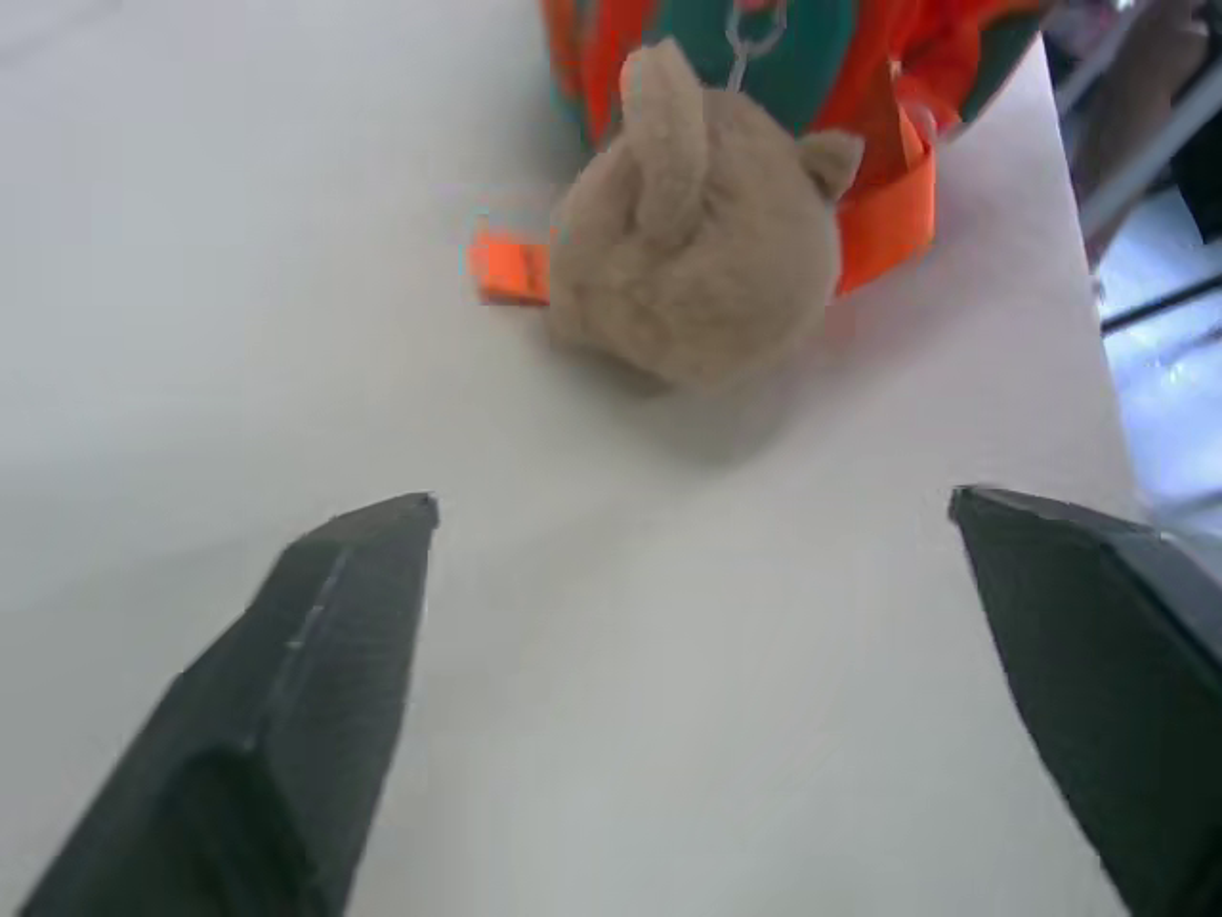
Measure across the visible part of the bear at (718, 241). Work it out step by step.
True span: about 7.1 cm
Edge pixels: (579, 175), (830, 295)
Span in the image = sqrt((830 - 579)^2 + (295 - 175)^2) = 278 px
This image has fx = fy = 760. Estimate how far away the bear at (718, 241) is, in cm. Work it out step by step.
Depth = focal length * true span / span in the image = 760 * 7.1 / 278 = 19.4 cm
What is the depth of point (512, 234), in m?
0.254
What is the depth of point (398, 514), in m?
0.090
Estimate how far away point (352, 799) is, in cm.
6.8
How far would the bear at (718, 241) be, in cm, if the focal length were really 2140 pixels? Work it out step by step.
Depth = focal length * true span / span in the image = 2140 * 7.1 / 278 = 54.7 cm
